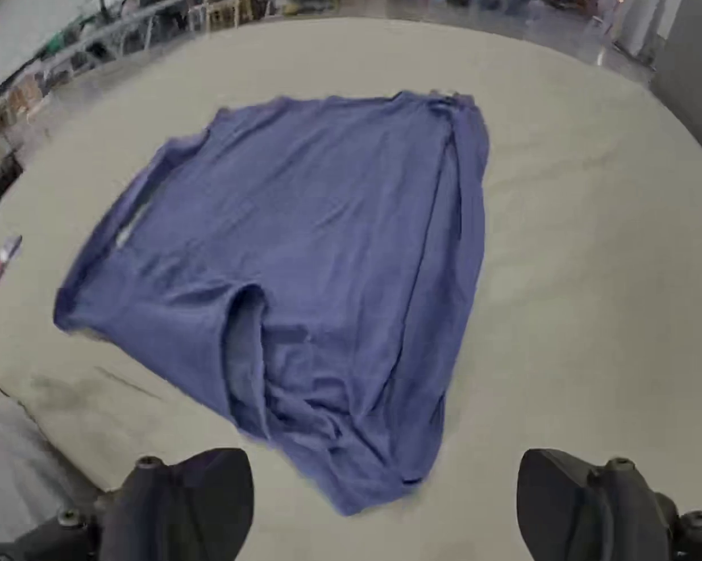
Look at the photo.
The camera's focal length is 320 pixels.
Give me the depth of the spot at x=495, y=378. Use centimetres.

approx. 23.6 cm

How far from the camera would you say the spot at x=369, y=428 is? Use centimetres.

approx. 22.4 cm

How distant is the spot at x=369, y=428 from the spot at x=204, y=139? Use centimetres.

approx. 50.5 cm

